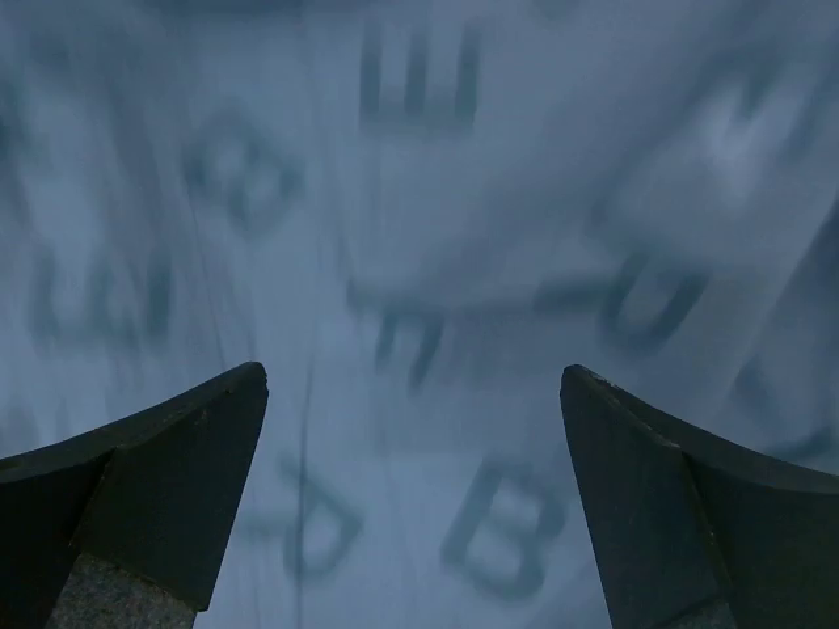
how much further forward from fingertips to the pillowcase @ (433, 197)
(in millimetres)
118
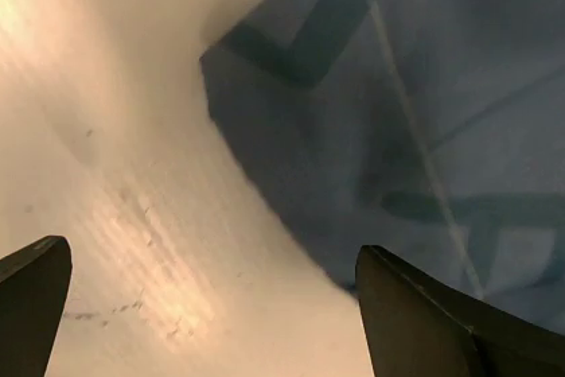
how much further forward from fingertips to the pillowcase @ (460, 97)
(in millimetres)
40
